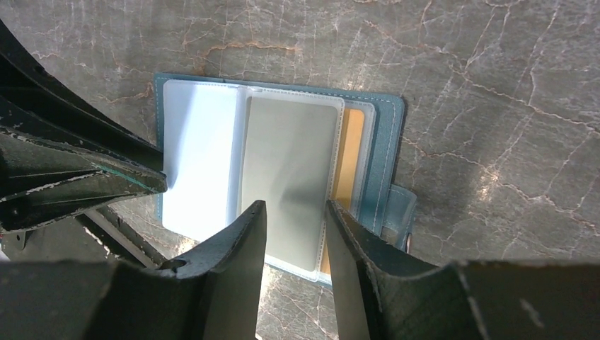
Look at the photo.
Question: How far to the left or right of where the gripper is pointing is the grey card at (290, 167)?
Answer: Left by 3 mm

Question: Which way to the gold-brown card at (349, 159) from the tool tip, left or right?
Answer: Right

Question: Robot, how far forward along the gripper's axis is the gold-brown card at (349, 159) from your fingertips?
Answer: 19 mm

